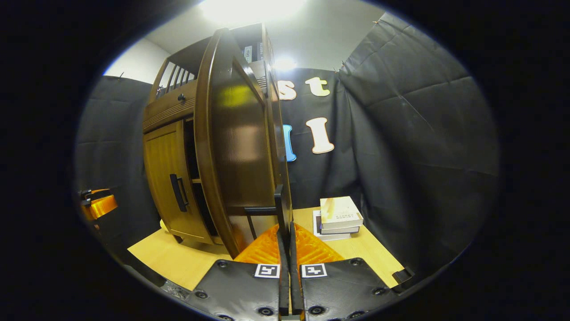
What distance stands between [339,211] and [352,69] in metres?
1.269

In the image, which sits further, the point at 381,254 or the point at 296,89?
the point at 296,89

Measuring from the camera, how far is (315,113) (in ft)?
3.682

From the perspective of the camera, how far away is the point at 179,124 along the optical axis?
369 millimetres

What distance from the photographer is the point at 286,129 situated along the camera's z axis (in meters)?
1.066

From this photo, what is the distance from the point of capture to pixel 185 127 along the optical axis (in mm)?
377

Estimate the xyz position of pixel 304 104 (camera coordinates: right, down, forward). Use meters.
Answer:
(0.166, -0.590, 1.149)

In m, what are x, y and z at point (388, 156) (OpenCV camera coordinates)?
(0.594, -0.051, 0.674)

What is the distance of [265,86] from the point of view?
12.94 inches

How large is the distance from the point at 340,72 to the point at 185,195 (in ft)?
5.704

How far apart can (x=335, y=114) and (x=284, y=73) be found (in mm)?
811

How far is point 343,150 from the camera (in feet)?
3.334

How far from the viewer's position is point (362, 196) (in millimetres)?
853

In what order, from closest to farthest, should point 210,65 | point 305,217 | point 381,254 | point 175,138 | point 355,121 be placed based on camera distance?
point 210,65 → point 381,254 → point 175,138 → point 305,217 → point 355,121

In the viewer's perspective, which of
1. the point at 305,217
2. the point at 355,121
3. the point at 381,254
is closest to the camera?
the point at 381,254

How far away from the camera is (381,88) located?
0.612 meters

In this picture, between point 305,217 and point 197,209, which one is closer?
point 197,209

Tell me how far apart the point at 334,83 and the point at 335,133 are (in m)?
0.737

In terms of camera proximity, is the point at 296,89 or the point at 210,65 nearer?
the point at 210,65

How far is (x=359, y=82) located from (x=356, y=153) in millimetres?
647

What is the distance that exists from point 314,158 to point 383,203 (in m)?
0.601

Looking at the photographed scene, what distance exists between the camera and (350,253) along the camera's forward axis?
327 mm

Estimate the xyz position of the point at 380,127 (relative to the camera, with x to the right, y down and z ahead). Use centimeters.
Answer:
(57.8, -25.3, 70.6)
